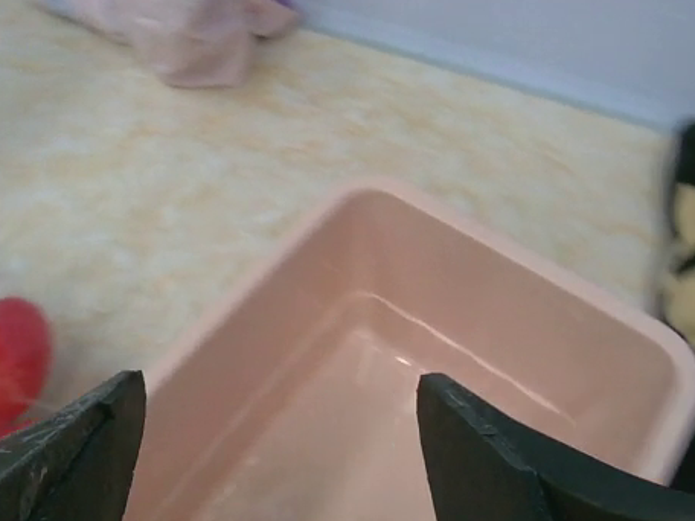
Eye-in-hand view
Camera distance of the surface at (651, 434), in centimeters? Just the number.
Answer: 28
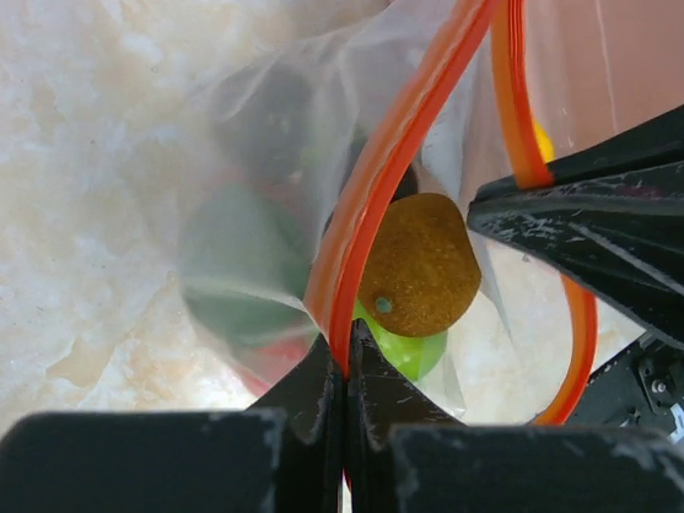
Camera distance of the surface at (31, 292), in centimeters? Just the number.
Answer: 30
